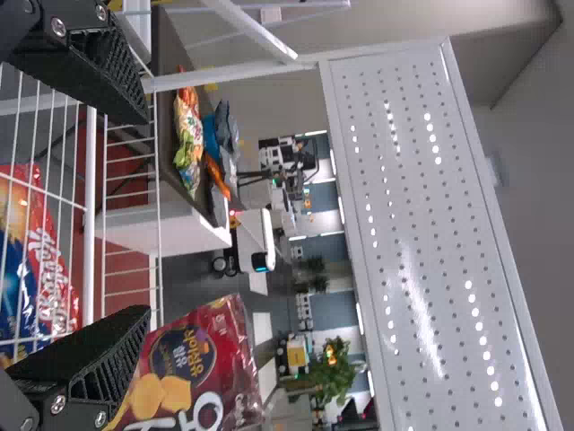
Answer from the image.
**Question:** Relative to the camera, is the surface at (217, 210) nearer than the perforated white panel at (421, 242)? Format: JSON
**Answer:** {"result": false}

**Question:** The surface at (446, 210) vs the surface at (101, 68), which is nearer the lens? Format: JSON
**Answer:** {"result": "surface at (101, 68)"}

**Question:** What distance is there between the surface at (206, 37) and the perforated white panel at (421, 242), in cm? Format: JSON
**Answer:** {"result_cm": 200.1}

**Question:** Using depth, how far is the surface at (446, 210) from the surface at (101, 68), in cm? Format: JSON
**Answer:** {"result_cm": 41.5}

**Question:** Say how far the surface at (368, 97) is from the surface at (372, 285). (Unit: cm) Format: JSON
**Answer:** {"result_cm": 25.2}

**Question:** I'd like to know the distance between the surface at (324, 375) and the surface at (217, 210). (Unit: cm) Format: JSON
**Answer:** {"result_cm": 541.8}

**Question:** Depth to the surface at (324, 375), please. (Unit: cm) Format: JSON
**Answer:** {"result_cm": 629.1}

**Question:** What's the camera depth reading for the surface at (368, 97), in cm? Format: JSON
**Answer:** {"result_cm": 48.1}

